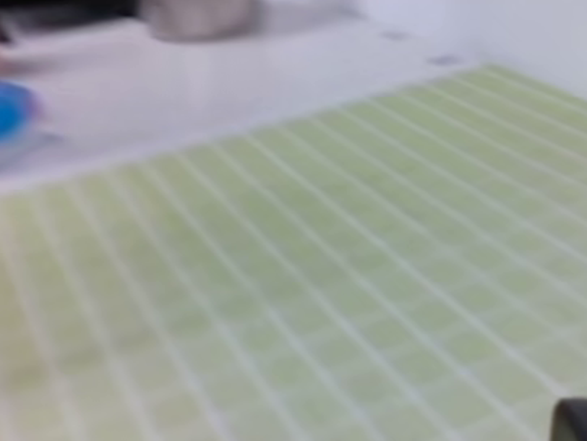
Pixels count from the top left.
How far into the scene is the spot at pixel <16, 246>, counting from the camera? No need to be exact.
0.79 m
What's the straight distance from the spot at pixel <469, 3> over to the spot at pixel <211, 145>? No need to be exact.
0.40 m
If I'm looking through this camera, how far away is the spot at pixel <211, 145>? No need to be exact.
0.96 m
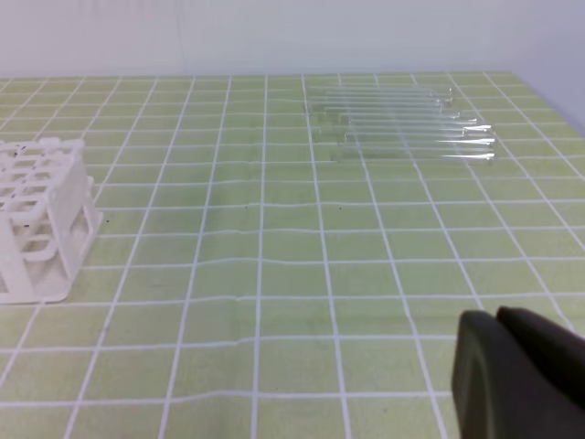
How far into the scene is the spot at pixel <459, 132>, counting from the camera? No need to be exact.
0.57 m
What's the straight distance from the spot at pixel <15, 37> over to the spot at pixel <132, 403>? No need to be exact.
0.59 m
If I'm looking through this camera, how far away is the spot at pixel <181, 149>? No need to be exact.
0.54 m
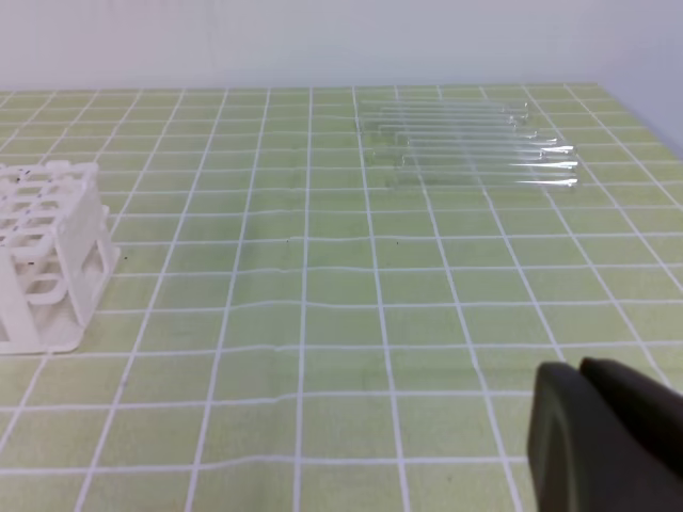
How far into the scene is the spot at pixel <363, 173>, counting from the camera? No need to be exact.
0.54 m
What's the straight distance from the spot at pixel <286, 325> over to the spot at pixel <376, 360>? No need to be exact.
0.06 m
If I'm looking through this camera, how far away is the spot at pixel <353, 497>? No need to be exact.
0.28 m
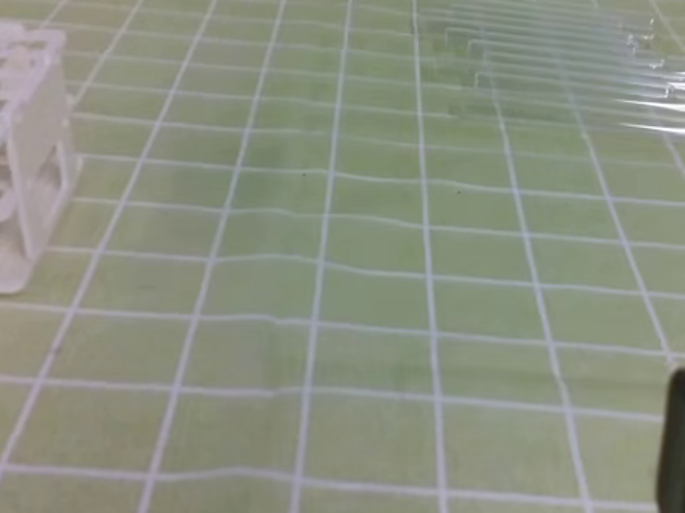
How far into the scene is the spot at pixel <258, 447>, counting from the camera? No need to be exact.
0.31 m
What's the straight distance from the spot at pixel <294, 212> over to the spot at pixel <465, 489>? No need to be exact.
0.17 m
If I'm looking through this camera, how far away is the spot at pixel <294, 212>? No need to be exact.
0.43 m
